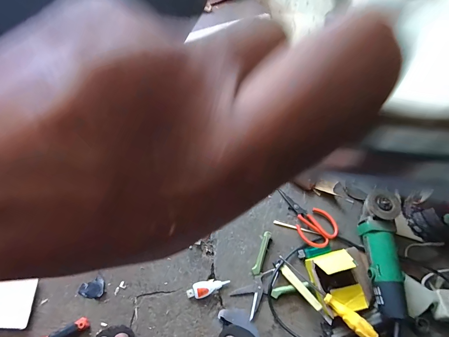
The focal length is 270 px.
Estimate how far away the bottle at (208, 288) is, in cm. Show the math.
Edge pixels: (186, 293), (230, 282)
Real size ≈ 10.0 cm
Size in pixels = sqrt((230 - 186)^2 + (293 - 282)^2) = 45 px
Distance = focal length * real size / size in pixels = 270 * 10.0 / 45 = 60.0 cm
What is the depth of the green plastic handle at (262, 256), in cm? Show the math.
Edge pixels: (269, 231), (254, 275)
Real size ≈ 10.9 cm
Size in pixels = sqrt((269 - 254)^2 + (275 - 231)^2) = 46 px
Distance = focal length * real size / size in pixels = 270 * 10.9 / 46 = 64.0 cm
